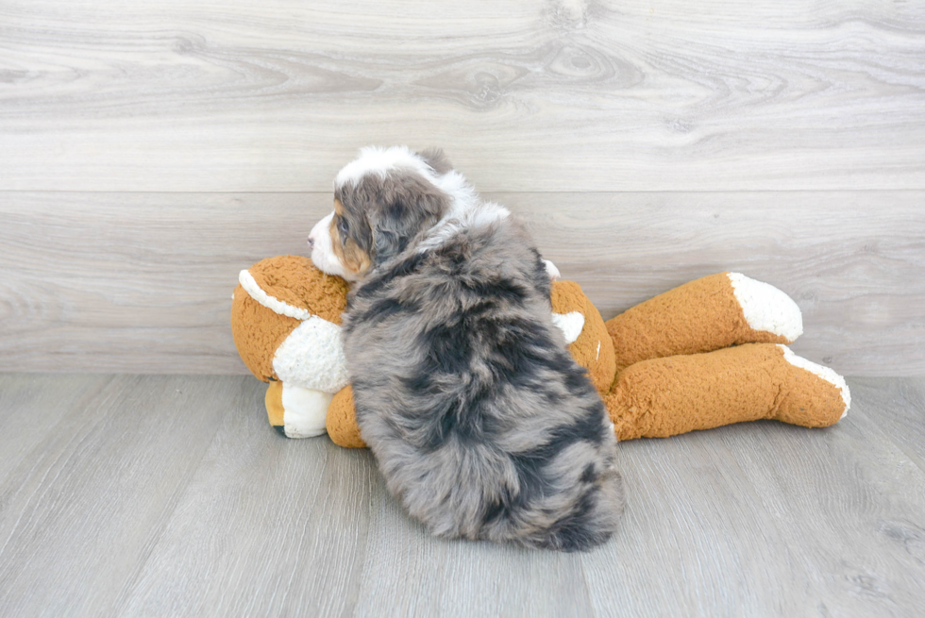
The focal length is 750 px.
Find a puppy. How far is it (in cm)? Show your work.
Location: (465, 359)
Endpoints: (363, 150), (562, 549)
Apparent size = √((562 - 363)² + (549 - 150)²) = 446 px
Physical size ≈ 28.3 cm
Depth = focal length × physical size / apparent size = 750 × 28.3 / 446 = 47.6 cm
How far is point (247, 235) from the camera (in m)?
0.632
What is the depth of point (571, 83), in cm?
59.3
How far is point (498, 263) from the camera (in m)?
0.490
